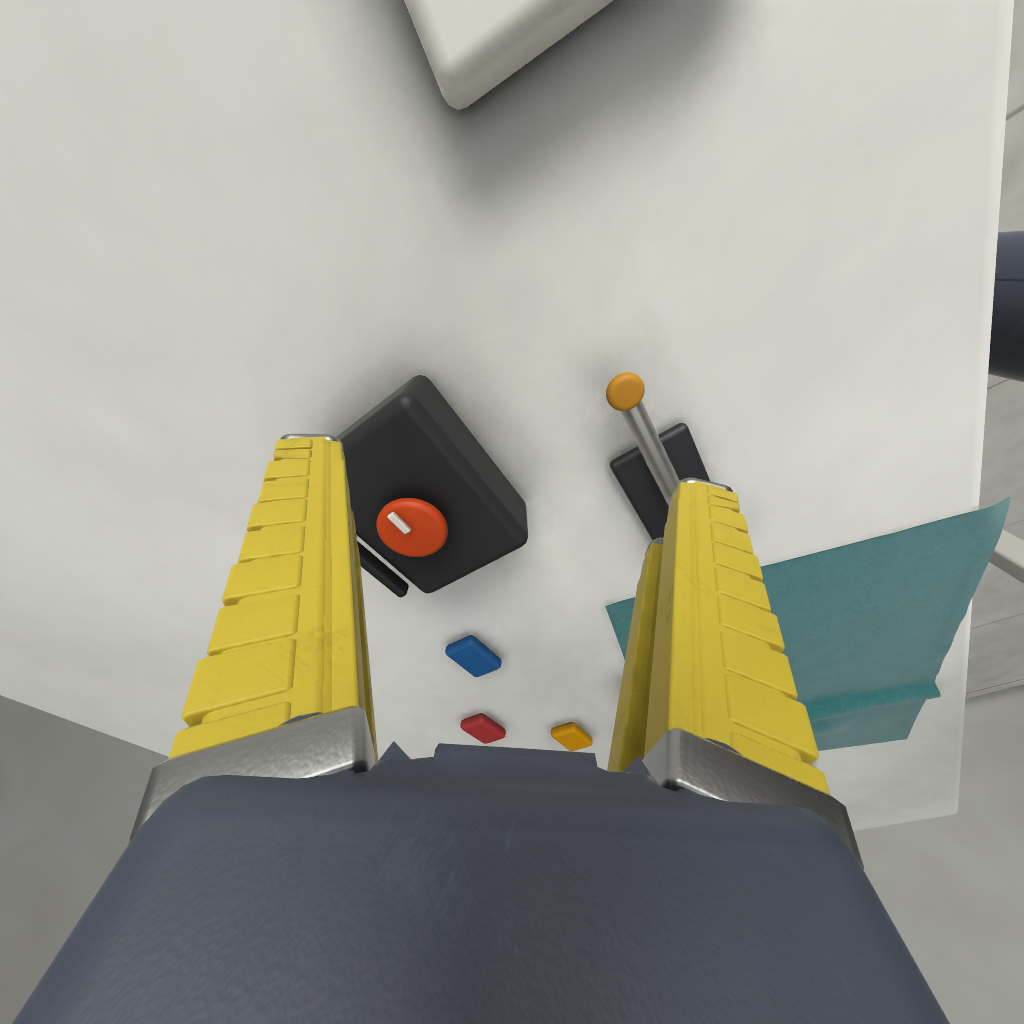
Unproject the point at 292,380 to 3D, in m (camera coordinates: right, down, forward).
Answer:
(-0.148, -0.089, 0.244)

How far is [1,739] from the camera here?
1.360m

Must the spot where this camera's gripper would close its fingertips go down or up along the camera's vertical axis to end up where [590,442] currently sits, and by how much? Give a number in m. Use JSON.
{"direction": "up", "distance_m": 0.048}

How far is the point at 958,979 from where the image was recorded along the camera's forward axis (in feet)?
4.489

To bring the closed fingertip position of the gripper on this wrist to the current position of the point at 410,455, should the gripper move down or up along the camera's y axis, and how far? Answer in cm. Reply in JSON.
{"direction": "up", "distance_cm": 3.0}

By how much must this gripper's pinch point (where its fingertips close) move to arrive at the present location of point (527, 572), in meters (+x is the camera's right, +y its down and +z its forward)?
(0.016, 0.061, 0.198)

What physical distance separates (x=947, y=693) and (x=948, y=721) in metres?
0.089

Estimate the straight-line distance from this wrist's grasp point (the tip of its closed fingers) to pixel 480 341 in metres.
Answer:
0.136

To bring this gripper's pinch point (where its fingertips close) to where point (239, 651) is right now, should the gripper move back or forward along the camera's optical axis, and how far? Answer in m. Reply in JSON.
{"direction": "back", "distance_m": 0.087}

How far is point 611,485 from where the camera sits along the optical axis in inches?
11.48

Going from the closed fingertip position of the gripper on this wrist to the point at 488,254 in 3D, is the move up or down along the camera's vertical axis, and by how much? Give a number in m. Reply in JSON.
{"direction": "up", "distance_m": 0.143}

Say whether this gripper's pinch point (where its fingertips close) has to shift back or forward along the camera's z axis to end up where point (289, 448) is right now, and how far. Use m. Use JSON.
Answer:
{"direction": "back", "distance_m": 0.031}

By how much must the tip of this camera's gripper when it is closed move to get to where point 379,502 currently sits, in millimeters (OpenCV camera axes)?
(-85, -3, 88)

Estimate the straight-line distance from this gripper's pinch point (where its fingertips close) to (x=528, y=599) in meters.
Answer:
0.239

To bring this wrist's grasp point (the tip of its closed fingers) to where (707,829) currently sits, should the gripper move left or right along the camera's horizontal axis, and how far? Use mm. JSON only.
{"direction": "right", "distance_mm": 26}

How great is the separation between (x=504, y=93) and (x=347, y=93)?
7.4 centimetres

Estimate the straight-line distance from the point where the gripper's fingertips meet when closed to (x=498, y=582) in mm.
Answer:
218

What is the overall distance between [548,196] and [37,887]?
2.513 m

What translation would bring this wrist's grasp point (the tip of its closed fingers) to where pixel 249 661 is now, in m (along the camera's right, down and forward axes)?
(-0.042, 0.028, -0.088)

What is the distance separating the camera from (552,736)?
19.88 inches
